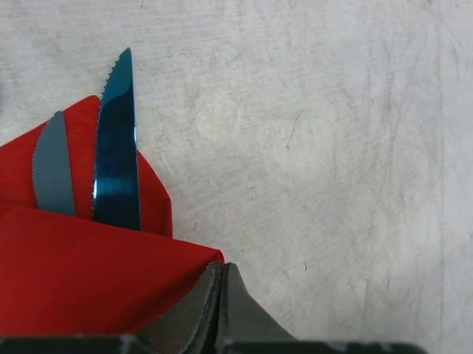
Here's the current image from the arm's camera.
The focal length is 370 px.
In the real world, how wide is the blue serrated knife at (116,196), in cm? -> ~1.6 centimeters.
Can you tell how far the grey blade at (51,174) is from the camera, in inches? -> ~5.6 inches.
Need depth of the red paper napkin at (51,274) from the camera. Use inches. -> ~5.4 inches.
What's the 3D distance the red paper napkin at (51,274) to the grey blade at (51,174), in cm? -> ~3.9 centimeters.
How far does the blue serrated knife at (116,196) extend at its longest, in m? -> ~0.071 meters.
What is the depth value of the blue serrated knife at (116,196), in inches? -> ~6.1 inches.
